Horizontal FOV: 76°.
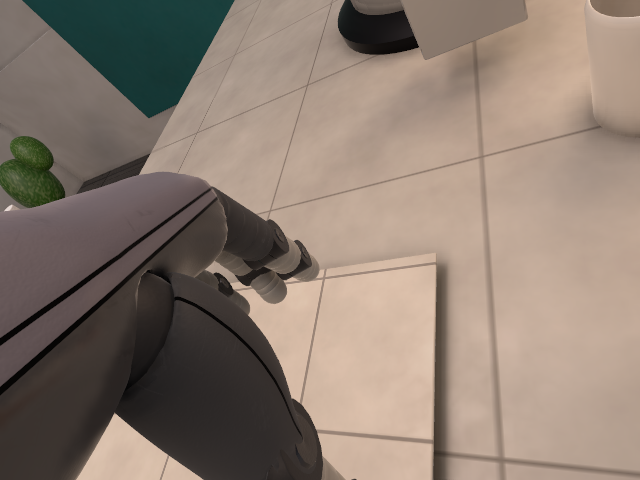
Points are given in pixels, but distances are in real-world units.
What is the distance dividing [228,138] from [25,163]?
8.556 feet

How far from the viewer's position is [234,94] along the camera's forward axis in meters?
1.086

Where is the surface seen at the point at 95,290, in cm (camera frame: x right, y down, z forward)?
(-3.3, 0.7, 6.0)

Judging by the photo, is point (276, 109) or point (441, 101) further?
point (276, 109)

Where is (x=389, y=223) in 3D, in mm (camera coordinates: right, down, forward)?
(93, -22, 547)

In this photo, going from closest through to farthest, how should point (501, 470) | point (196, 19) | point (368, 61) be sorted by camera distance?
1. point (501, 470)
2. point (368, 61)
3. point (196, 19)

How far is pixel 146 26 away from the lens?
8.830ft

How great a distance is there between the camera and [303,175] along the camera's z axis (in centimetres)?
71.4

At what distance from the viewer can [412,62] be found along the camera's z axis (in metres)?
0.730

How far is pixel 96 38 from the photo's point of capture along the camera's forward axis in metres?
2.833

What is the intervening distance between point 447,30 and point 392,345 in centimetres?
43.2

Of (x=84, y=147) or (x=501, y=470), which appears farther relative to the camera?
(x=84, y=147)

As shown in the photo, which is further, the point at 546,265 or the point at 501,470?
the point at 546,265

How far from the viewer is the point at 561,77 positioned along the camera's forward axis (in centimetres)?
53.1

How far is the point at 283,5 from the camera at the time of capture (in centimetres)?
128.1

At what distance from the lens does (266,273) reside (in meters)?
0.201

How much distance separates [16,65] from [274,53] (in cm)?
317.5

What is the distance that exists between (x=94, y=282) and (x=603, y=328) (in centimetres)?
40.9

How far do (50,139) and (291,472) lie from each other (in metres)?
4.661

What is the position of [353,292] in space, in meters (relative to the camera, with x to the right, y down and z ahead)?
(0.040, 0.062, 0.487)

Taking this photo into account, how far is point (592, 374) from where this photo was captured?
0.338 metres

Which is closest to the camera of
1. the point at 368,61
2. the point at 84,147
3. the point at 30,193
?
the point at 368,61

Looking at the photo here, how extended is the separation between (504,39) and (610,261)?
1.368 ft
